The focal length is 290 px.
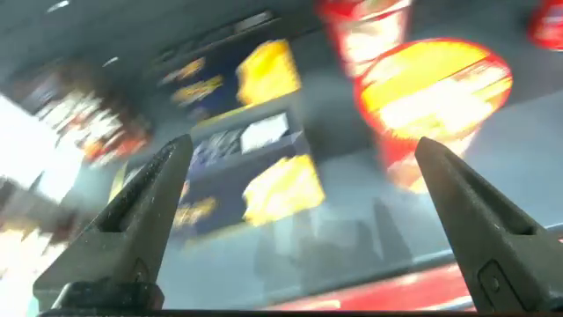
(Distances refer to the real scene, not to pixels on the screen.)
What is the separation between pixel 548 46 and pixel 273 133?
0.33 meters

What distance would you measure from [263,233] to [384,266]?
118 mm

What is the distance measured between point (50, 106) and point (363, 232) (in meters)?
0.40

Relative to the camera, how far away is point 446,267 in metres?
0.23

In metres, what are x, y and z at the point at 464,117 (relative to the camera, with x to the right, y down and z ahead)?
(0.115, -0.027, 0.179)

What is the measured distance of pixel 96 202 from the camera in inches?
15.25

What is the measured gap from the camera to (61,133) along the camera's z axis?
15.09 inches

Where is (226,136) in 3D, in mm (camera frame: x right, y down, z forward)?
(-45, -20, 233)

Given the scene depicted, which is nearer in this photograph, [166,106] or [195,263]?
[195,263]

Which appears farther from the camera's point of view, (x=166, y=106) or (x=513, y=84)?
(x=166, y=106)

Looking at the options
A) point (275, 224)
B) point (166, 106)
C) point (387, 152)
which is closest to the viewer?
point (387, 152)

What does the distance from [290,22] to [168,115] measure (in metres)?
0.24

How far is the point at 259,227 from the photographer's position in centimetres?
29.7

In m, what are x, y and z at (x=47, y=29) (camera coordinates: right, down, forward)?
(-0.332, -0.186, 0.402)

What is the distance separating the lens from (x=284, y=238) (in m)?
0.28

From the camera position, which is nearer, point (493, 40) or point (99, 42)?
point (493, 40)

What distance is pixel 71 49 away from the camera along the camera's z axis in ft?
1.40

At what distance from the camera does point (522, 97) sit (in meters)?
0.29

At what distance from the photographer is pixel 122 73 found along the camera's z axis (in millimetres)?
469

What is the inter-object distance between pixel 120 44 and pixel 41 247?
0.32 m

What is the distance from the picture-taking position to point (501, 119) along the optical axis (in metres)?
0.28

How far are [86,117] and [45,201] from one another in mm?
164

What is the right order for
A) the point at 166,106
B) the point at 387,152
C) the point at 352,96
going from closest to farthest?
1. the point at 387,152
2. the point at 352,96
3. the point at 166,106
